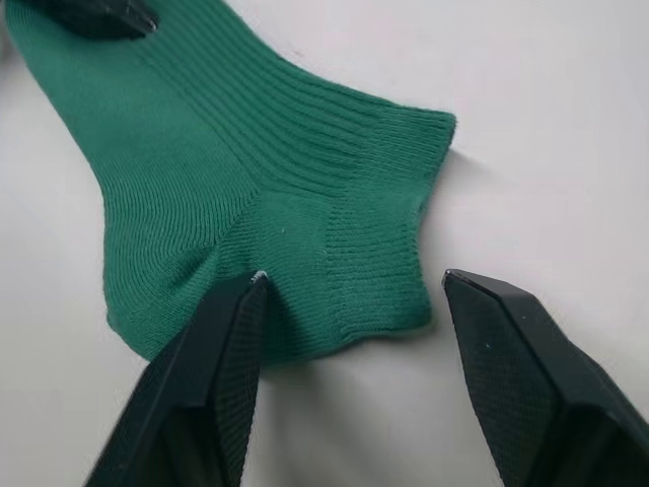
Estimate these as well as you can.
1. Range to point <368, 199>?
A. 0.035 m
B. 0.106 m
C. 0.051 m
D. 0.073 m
B
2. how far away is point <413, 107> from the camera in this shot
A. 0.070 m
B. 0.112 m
B
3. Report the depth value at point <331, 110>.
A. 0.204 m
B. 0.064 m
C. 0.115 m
C
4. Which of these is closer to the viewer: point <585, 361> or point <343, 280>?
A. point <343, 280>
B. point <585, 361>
B
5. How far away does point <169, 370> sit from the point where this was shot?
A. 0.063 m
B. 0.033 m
A
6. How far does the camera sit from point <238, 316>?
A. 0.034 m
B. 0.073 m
B
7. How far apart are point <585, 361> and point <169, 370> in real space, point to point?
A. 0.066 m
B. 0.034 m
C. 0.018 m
A
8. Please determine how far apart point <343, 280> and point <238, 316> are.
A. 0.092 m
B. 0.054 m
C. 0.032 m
C
